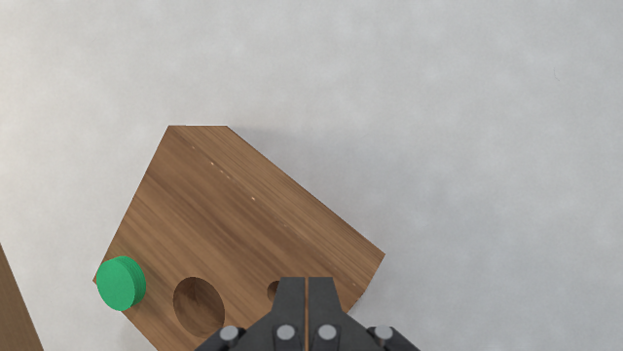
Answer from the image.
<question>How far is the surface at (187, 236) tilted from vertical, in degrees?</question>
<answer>90°.</answer>
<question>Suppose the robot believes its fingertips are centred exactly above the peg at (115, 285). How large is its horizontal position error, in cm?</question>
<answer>14 cm.</answer>
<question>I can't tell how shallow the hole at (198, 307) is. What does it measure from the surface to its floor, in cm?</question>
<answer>2 cm.</answer>
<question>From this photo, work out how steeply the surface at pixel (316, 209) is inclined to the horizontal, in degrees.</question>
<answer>90°.</answer>
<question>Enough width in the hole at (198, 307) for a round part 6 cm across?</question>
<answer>No.</answer>
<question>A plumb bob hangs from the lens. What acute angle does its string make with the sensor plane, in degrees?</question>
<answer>67°.</answer>
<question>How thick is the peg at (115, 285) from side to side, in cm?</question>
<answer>3 cm.</answer>
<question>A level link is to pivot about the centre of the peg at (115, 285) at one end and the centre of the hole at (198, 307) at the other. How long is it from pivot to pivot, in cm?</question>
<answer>5 cm.</answer>
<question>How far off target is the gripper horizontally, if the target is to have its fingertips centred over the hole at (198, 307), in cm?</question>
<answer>10 cm.</answer>
